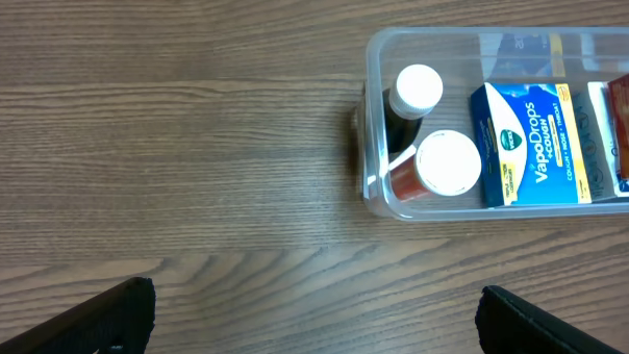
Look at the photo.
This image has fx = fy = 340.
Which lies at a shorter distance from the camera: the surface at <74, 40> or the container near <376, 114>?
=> The container near <376, 114>
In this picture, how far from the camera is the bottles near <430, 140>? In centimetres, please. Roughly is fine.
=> 17 cm
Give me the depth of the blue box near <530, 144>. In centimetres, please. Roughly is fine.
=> 29 cm
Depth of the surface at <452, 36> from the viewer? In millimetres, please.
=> 238 mm
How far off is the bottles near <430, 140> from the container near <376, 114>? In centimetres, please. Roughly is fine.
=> 5 cm
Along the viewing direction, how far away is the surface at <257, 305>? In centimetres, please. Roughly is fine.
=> 28 cm
